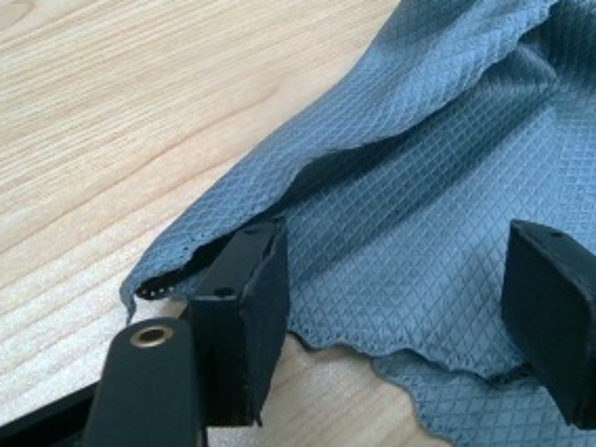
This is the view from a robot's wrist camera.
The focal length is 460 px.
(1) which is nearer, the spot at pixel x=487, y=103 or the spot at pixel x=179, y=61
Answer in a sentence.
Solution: For the spot at pixel x=487, y=103 versus the spot at pixel x=179, y=61, closer to the camera is the spot at pixel x=487, y=103.
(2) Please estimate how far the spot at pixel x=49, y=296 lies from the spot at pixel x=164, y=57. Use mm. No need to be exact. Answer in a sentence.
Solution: As the crow flies, the spot at pixel x=49, y=296 to the spot at pixel x=164, y=57 is 88 mm.
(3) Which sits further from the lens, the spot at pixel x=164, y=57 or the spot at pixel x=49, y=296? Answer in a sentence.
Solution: Ranking the spot at pixel x=49, y=296 and the spot at pixel x=164, y=57 by depth, the farther comes out as the spot at pixel x=164, y=57.
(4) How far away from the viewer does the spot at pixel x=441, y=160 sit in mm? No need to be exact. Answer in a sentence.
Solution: The spot at pixel x=441, y=160 has a depth from the camera of 102 mm.
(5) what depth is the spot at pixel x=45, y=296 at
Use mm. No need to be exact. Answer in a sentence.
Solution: The z-distance from the camera to the spot at pixel x=45, y=296 is 117 mm.
